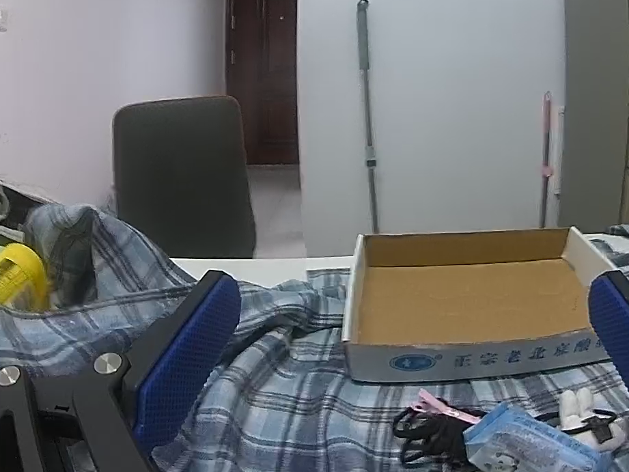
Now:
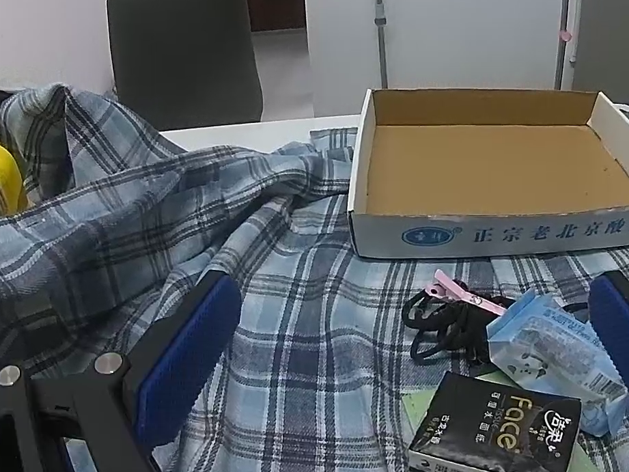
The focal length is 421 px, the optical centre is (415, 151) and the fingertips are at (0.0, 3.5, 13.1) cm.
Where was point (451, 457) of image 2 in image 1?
out of view
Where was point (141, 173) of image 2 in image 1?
[158, 295]
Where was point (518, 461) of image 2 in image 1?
out of view
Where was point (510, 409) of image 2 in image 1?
out of view
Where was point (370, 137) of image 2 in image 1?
[362, 278]
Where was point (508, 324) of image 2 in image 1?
[483, 430]
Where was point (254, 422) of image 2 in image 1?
out of view
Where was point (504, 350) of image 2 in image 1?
[480, 450]
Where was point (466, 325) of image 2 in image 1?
[446, 432]
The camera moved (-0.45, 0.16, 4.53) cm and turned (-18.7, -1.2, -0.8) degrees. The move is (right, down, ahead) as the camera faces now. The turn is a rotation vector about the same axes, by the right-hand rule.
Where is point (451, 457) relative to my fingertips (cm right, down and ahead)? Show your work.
Same point in image 1: out of view, so can't triangulate
Depth ≈ 12.9 cm
Right of the camera ≈ 1.4 cm
Down from the camera ≈ 11.7 cm
From the fingertips = (right, down, depth) − fingertips = (1.4, 11.7, 12.9) − (0.0, 3.5, 13.1) = (1.4, 8.2, -0.2) cm
Between the fingers? no
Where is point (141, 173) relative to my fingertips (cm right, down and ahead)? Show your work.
Same point in image 1: (158, 295)
Lens distortion: too large to triangulate
Depth ≈ 23.4 cm
Right of the camera ≈ -18.0 cm
Down from the camera ≈ 1.4 cm
From the fingertips = (right, down, depth) − fingertips = (-18.0, 1.4, 23.4) − (0.0, 3.5, 13.1) = (-18.0, -2.1, 10.3) cm
Between the fingers? no
